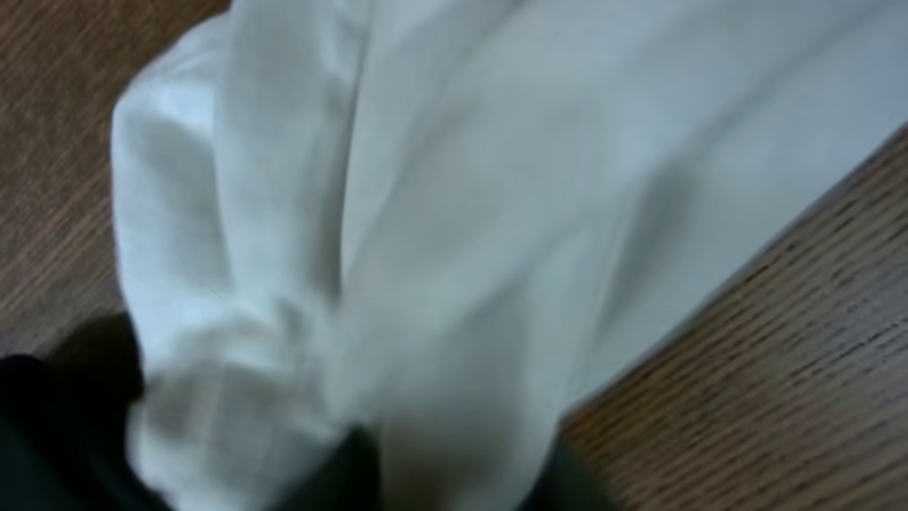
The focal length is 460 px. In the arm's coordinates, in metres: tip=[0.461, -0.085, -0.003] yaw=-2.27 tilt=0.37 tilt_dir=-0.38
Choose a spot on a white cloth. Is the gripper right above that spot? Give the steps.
White cloth: pixel (468, 213)
Spot straight below the gripper: (448, 422)
Gap right in the image ≈ 0.004 m
Gap up in the image ≈ 0.043 m
Image right, in the arm's axes = (cos(yaw), sin(yaw)) = (cos(-2.27), sin(-2.27)) = (-0.644, -0.765)
Image up, in the arm's axes = (-sin(yaw), cos(yaw)) = (0.765, -0.644)
Move = gap right × image right + gap up × image up = 0.004 × (-0.644, -0.765) + 0.043 × (0.765, -0.644) = (0.030, -0.031) m
Goal = tip + move = (0.461, -0.085) + (0.030, -0.031) = (0.491, -0.116) m
Length of the move = √(0.030² + (-0.031)²) = 0.043 m
Lined up (within 0.02 m)? 0.043 ≥ 0.02, so no
